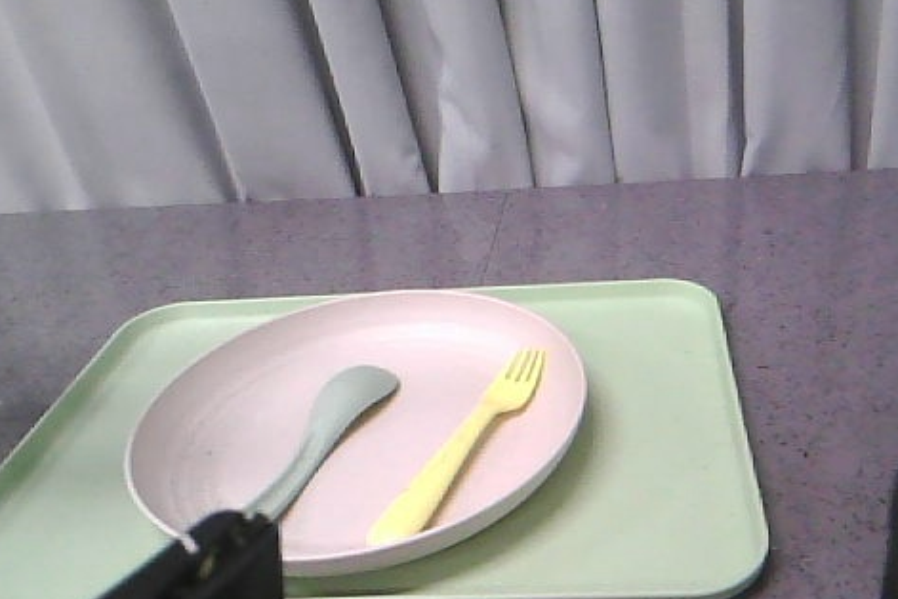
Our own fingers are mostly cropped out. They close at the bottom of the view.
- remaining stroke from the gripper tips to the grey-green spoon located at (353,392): 36.1 cm
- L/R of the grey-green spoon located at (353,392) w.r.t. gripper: left
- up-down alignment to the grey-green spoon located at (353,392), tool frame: 14.6 cm down
